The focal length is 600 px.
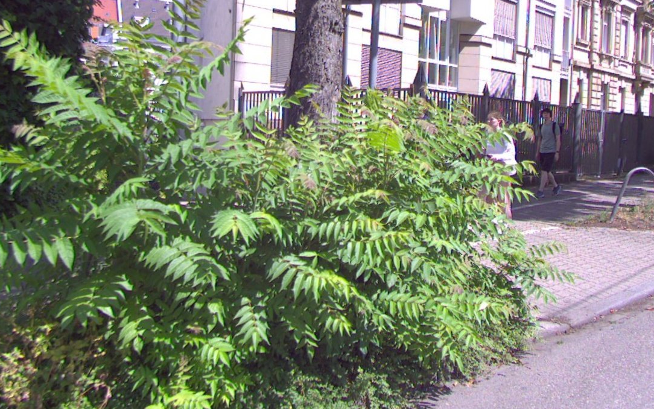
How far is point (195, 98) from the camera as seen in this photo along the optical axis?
10.4 ft

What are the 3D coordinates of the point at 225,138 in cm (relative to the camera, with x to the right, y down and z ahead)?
(-50, -32, 295)

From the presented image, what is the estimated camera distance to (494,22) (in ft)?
79.1

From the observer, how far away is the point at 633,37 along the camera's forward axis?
36214 millimetres

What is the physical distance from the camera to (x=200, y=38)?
8.05 ft

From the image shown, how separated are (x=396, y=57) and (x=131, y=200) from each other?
1799cm

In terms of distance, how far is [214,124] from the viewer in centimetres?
277

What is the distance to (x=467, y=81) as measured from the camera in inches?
937

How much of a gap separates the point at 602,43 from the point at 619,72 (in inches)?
111

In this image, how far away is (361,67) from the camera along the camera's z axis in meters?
21.4

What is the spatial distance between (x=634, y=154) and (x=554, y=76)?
9615 mm

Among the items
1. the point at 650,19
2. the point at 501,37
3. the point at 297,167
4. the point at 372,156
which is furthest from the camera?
the point at 650,19

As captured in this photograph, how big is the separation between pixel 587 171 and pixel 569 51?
1499 cm

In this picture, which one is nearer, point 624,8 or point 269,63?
point 269,63

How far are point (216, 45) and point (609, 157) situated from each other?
725 inches

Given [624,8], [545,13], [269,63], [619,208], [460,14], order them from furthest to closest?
[624,8], [545,13], [460,14], [269,63], [619,208]

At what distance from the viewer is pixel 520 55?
26.1 meters

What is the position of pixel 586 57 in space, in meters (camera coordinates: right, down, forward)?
(13.46, -7.40, 31.15)

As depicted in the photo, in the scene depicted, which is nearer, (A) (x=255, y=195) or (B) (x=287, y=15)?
(A) (x=255, y=195)

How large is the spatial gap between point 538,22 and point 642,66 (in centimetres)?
1412

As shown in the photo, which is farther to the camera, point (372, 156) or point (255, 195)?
point (372, 156)

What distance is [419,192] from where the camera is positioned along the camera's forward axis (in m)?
4.38

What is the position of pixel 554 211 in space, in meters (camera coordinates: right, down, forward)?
(3.86, 0.09, 10.44)
